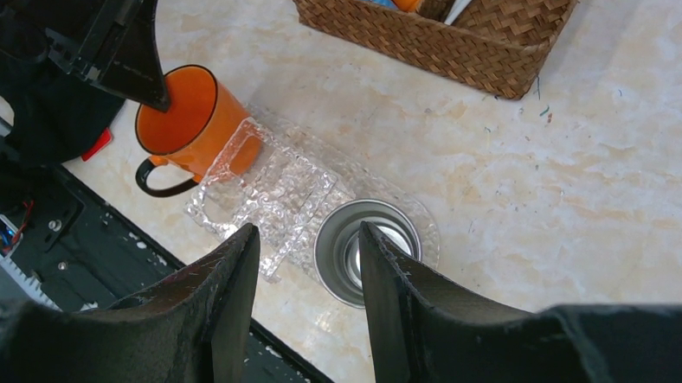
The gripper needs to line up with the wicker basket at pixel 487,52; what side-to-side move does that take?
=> 0.14 m to the right
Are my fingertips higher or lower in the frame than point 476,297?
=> higher
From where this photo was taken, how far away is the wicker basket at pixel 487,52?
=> 0.31 m
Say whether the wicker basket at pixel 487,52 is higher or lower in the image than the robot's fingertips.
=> higher
